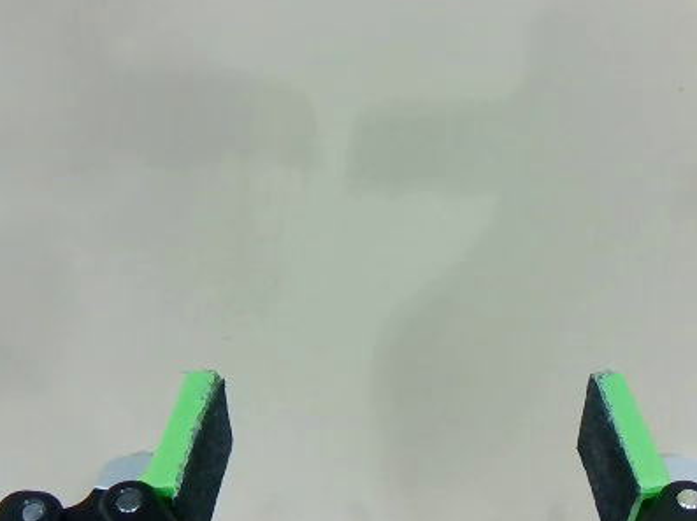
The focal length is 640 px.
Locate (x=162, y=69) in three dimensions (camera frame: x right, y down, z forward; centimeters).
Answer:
(-8.9, -8.8, 27.9)

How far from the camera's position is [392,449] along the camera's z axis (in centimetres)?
29.5

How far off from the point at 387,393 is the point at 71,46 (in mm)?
228

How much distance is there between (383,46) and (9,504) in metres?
0.235

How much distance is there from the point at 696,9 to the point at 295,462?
0.967 feet

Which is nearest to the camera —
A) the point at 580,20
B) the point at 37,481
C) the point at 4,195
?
the point at 580,20

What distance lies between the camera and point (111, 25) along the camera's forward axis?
27.8cm

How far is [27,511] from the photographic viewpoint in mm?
93

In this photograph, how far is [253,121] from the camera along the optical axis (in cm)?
27.9

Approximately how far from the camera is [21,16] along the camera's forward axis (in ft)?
0.921

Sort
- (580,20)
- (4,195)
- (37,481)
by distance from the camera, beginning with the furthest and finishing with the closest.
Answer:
(37,481), (4,195), (580,20)

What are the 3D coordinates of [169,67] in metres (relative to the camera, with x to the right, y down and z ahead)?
(-0.085, -0.088, 0.278)

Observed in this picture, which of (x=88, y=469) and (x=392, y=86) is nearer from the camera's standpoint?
(x=392, y=86)

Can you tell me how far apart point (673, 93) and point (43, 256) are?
1.043 ft

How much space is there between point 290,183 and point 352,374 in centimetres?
9.2

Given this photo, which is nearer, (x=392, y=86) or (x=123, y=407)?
(x=392, y=86)

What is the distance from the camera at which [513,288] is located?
28.0 cm

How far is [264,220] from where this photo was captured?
0.284m

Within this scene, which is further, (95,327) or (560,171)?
(95,327)

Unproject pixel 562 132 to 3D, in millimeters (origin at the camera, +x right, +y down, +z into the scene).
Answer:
(96, -57, 269)

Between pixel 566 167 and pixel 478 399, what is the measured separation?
4.52 inches

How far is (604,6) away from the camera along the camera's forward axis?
25.9 cm

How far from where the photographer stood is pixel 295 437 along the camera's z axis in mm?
298
